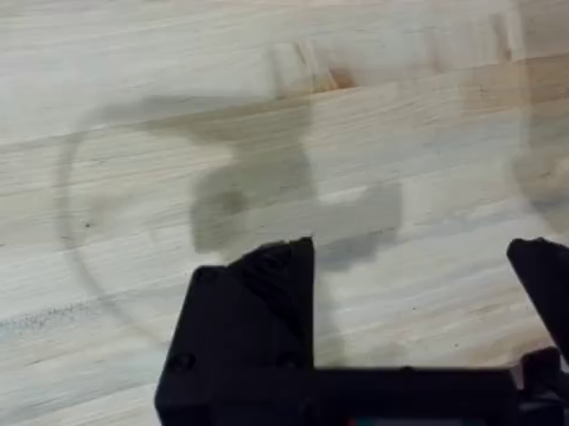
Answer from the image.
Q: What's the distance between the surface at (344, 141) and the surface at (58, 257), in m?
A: 0.267 m.
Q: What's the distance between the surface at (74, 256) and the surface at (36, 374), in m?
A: 0.111 m.
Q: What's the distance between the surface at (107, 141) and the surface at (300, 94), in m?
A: 0.168 m.
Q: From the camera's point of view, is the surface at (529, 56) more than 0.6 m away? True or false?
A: False.
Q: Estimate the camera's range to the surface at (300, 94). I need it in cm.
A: 38.6 cm.
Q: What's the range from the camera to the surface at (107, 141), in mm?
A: 368 mm.
